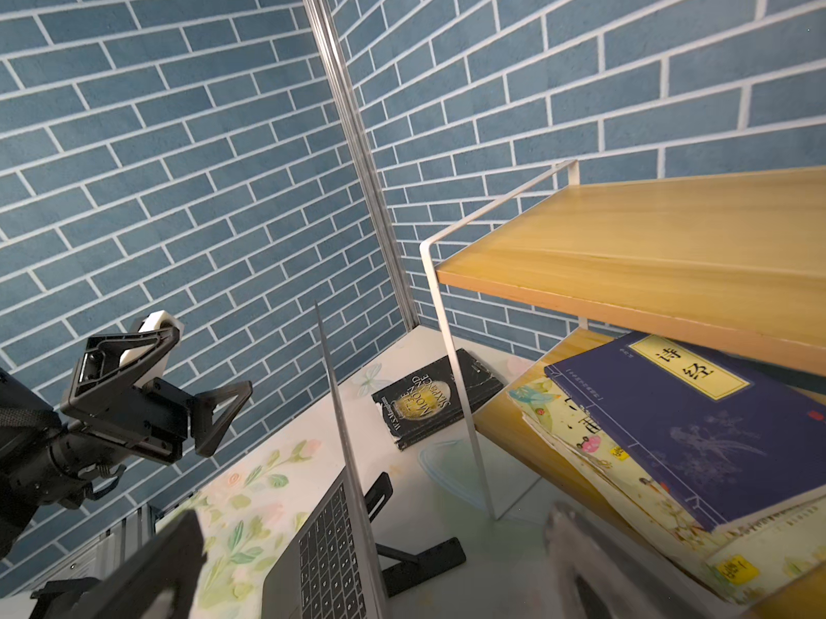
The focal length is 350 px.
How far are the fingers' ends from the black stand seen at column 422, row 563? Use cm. 42.6 centimetres
